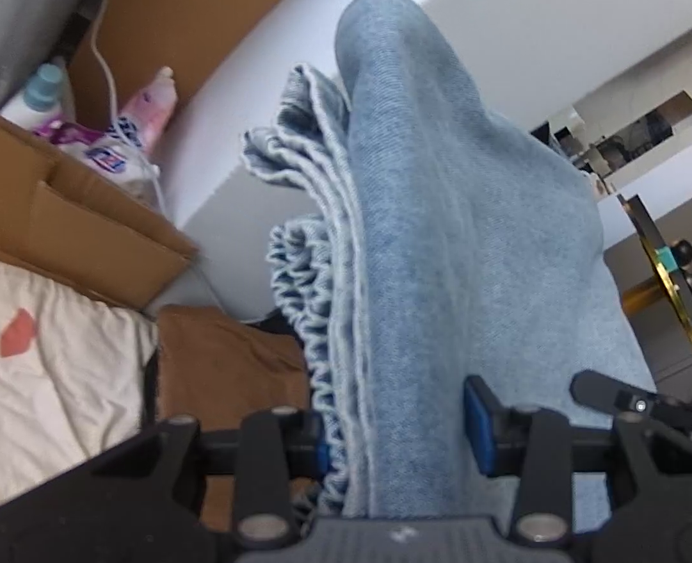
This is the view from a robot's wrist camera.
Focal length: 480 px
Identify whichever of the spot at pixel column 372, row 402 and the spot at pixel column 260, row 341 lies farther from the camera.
the spot at pixel column 260, row 341
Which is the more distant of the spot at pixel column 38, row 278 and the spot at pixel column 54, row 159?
the spot at pixel column 38, row 278
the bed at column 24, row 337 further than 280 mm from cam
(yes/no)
yes
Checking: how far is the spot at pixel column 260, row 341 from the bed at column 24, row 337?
339 mm
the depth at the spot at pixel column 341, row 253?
128 mm
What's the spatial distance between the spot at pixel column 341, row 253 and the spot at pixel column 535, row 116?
472 mm
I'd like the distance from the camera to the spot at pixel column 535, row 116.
499 mm
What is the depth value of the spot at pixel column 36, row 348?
513 mm
